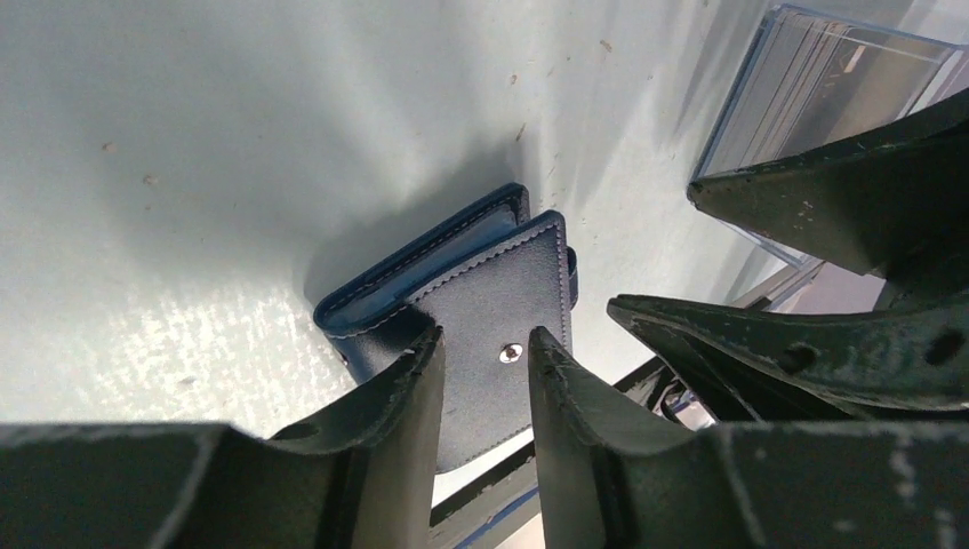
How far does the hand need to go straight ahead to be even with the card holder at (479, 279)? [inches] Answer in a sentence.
In the pointing direction, the distance still to close between the jaws and the card holder at (479, 279) is 0.5 inches.
